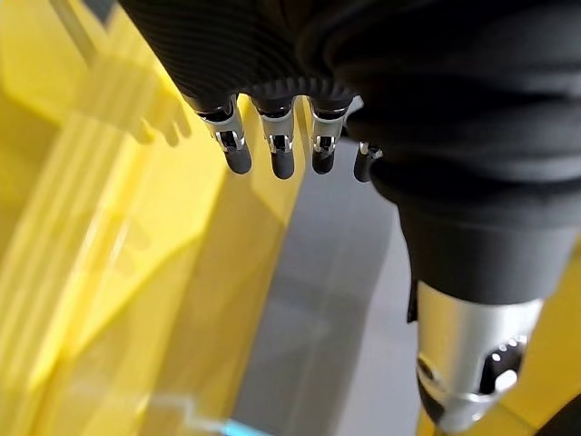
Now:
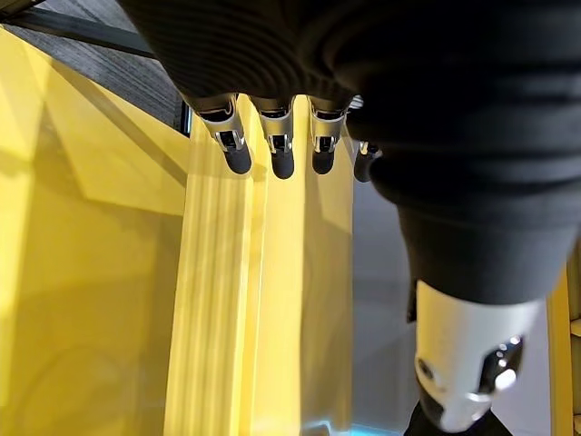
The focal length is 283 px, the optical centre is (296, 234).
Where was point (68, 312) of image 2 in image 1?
out of view
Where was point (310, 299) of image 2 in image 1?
[210, 262]
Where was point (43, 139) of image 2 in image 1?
out of view
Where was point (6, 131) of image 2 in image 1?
out of view
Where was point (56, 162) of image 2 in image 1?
out of view
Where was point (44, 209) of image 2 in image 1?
out of view
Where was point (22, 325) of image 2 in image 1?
out of view
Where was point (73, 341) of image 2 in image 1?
out of view
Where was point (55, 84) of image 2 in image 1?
out of view
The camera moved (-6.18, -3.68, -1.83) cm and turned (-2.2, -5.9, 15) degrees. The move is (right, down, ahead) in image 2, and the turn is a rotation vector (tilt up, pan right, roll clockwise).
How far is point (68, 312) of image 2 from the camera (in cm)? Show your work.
Match in image 1: out of view, so can't triangulate
Estimated depth: about 35.5 cm
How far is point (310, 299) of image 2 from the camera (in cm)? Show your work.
Match in image 1: (210, 262)
Lens distortion: small
Corrected for the turn = (210, 262) rotated by (2.2, 5.9, -15) degrees = (249, 268)
Shift in x = 249 - 310 = -61 px
Pixels from centre = 249 - 296 = -47 px
Depth = (focal length * move right - pixels from centre * move ahead) / shift = (283 * (-6.18) - (-47) * (-1.83)) / (-61) = (-1748.94 - 86.01) / (-61) = -1834.95 / (-61) = 30.1 cm
